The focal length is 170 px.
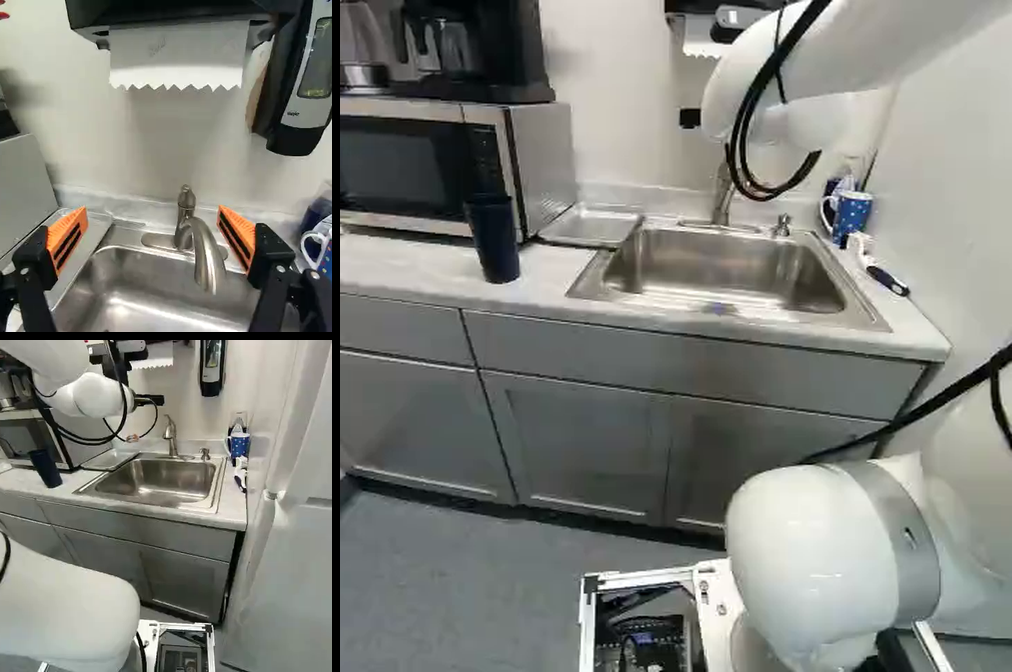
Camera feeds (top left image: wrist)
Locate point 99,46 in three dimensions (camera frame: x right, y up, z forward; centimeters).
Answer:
(-12.5, 22.2, 30.4)

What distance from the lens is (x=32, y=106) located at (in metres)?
0.515

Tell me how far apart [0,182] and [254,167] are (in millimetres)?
687

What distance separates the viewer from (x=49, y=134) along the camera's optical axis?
0.550 metres

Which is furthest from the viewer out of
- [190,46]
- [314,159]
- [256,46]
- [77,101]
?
[77,101]

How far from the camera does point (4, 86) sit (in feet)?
1.646

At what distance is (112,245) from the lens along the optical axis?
499 mm

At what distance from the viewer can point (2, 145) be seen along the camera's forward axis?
389 millimetres

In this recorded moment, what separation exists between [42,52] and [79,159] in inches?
12.77

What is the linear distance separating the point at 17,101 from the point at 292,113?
2.525 feet

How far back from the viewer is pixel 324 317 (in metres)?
0.081

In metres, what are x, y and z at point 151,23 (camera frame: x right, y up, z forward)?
(-0.020, 0.192, 0.230)

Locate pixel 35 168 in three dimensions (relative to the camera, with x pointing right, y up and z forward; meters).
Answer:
(-0.416, -0.008, 0.487)

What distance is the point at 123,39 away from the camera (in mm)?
248

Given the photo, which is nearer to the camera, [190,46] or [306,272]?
[306,272]

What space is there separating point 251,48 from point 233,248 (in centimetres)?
41.9

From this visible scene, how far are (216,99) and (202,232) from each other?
0.322 metres

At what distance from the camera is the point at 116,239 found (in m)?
0.519

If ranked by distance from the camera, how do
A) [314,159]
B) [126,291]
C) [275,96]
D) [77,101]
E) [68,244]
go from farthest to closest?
[126,291], [77,101], [314,159], [275,96], [68,244]

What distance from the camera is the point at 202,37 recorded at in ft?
0.770

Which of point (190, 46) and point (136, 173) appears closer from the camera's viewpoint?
point (190, 46)

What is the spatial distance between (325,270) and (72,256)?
0.651 meters
